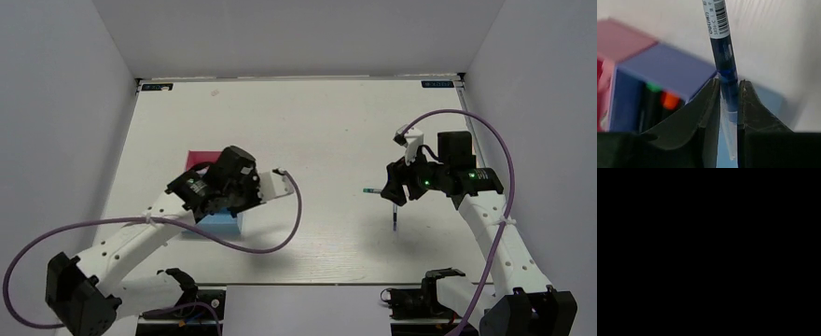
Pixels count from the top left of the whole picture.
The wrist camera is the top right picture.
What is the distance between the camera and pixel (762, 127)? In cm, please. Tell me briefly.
I'd estimate 8.5 cm.
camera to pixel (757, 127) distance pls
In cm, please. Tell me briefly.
The camera is 8.5 cm from pixel (757, 127).
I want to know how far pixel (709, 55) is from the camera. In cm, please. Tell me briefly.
Around 29.7 cm.
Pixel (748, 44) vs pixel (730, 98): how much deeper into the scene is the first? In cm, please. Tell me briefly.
12.8 cm more distance.
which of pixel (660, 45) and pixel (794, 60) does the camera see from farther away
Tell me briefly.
Pixel (660, 45), it's more distant.
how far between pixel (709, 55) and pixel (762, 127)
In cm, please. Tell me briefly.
Somewhere around 21.7 cm.
